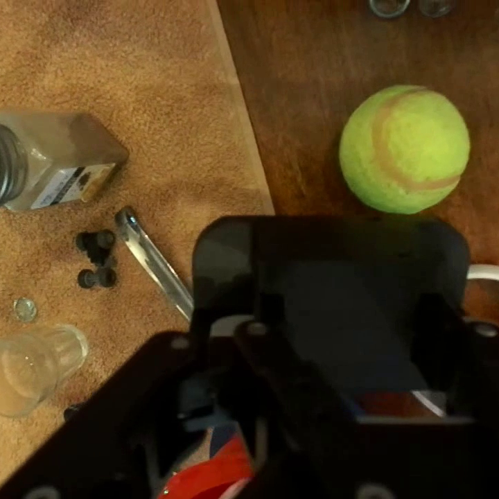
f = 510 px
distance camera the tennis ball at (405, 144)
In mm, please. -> 238 millimetres
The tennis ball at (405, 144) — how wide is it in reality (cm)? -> 6.2 centimetres
